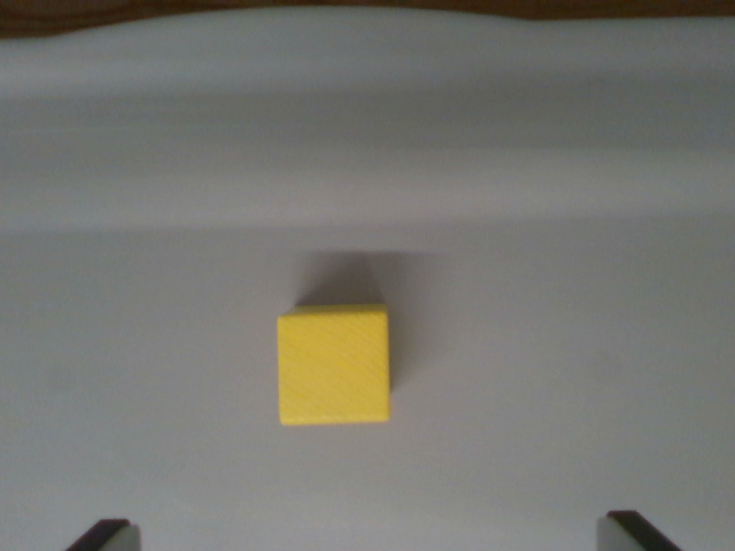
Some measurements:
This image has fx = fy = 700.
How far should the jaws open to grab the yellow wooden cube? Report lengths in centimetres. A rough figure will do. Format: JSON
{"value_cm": 4}

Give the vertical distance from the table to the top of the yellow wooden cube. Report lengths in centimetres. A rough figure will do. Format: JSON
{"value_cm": 5}

